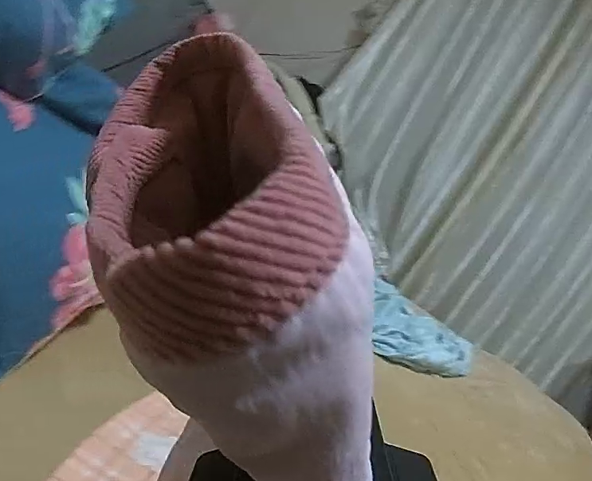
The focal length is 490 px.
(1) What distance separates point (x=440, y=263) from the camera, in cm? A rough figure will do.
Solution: About 273 centimetres.
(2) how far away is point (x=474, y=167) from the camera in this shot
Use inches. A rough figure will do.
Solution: About 102 inches.
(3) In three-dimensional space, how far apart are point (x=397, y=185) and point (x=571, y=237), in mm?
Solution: About 1075 millimetres.
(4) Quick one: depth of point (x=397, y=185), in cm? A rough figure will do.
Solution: About 271 centimetres.
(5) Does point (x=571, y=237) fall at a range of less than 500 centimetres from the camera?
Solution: Yep.
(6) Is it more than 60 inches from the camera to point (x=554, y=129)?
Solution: Yep.
